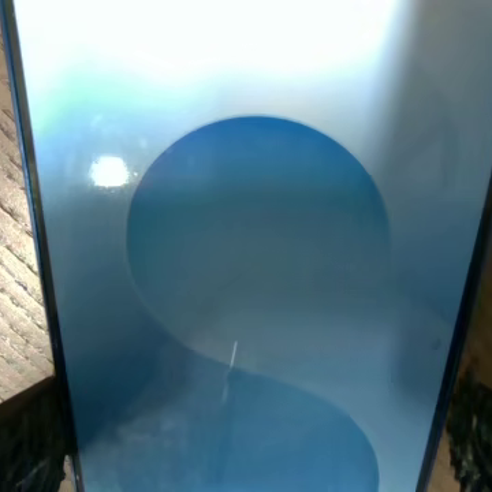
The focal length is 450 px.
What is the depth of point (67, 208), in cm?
7.9
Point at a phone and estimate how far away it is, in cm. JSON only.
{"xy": [267, 141], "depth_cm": 7.4}
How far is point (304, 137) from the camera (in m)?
0.074
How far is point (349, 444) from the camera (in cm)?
9.3
